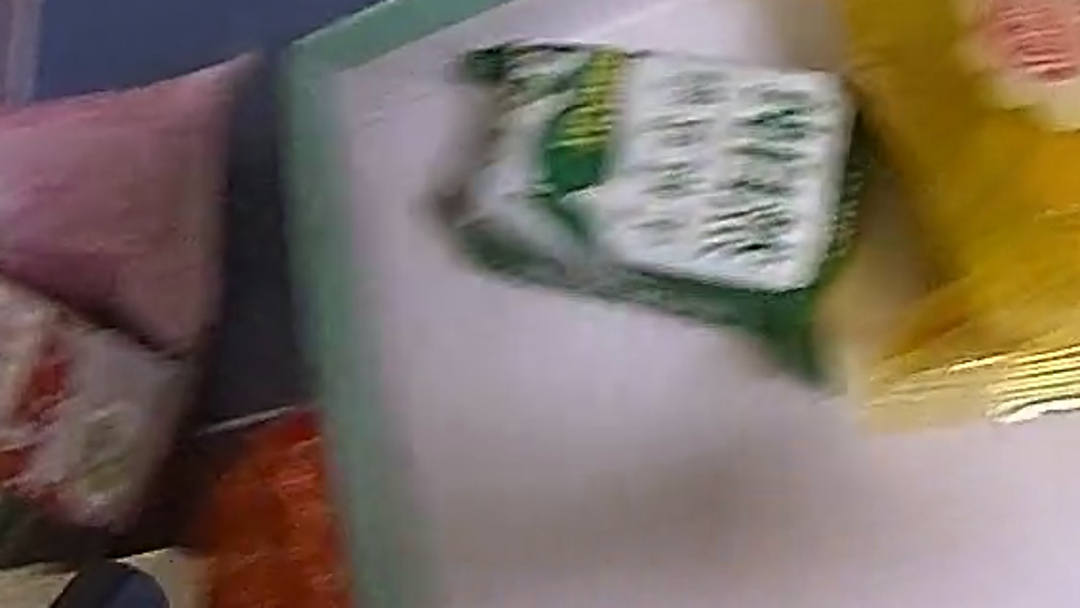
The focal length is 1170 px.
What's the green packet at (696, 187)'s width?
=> 4.4 centimeters
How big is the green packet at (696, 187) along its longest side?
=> 6.8 centimeters
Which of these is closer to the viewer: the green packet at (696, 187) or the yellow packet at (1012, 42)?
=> the yellow packet
